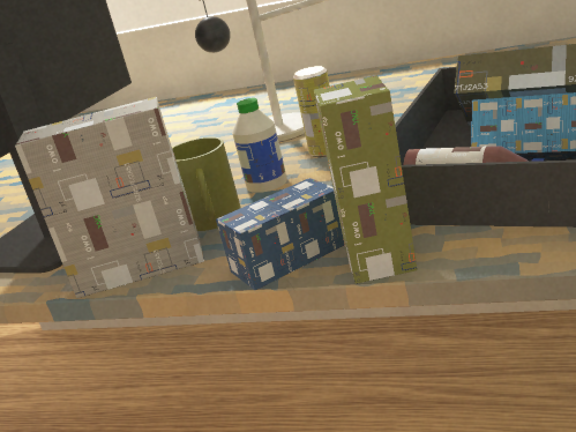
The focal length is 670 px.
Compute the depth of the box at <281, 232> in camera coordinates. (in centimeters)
Around 72.5cm.

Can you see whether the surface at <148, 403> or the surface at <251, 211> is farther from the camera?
My answer is the surface at <148, 403>.

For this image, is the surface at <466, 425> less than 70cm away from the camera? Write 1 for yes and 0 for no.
0

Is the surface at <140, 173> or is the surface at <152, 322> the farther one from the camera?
My answer is the surface at <152, 322>.

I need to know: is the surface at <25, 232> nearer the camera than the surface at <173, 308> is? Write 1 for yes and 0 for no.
0

